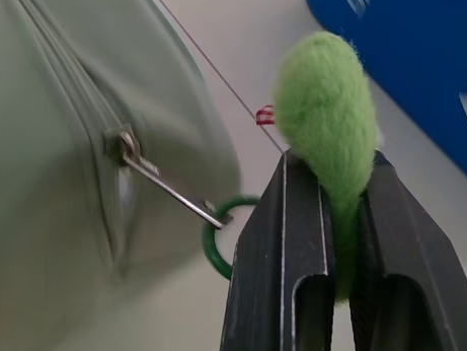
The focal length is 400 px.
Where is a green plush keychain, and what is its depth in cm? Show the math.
Position in the image: (326, 102)
Endpoints: (308, 35), (355, 253)
Apparent size = √((355 - 308)² + (253 - 35)²) = 223 px
Physical size ≈ 4.2 cm
Depth = focal length × physical size / apparent size = 400 × 4.2 / 223 = 7.5 cm
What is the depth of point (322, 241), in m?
0.06
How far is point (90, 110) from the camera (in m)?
0.11
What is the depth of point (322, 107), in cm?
7.1
